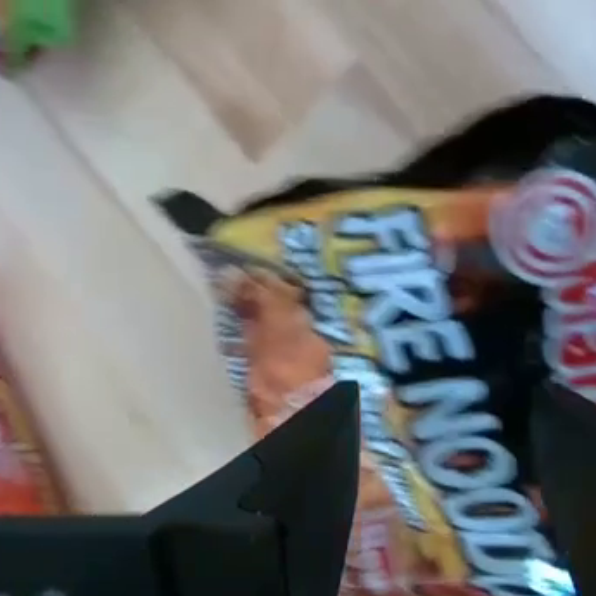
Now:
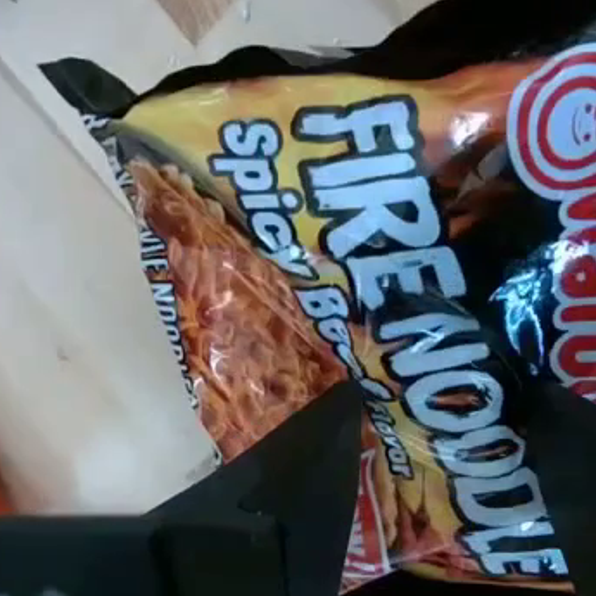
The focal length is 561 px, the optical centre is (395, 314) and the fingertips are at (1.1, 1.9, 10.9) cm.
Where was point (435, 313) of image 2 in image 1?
[449, 378]
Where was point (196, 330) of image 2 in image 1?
[260, 394]
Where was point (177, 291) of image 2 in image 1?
[248, 363]
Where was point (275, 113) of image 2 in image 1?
[321, 219]
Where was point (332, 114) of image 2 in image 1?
[363, 220]
